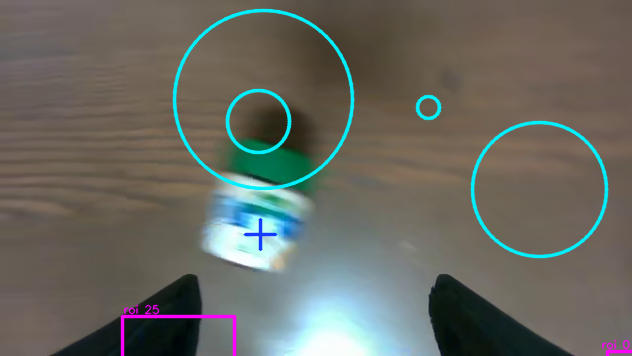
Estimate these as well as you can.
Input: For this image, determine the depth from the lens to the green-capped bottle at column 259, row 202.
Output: 8.5 in
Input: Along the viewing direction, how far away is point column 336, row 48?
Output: 11.1 in
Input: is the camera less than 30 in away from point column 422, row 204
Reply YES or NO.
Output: YES
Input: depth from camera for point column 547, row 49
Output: 10.8 in
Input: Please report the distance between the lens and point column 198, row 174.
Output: 11.1 in
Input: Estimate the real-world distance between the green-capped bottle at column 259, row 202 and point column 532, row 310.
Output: 9.8 in
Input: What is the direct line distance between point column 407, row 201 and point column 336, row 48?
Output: 5.8 in
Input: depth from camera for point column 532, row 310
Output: 10.7 in
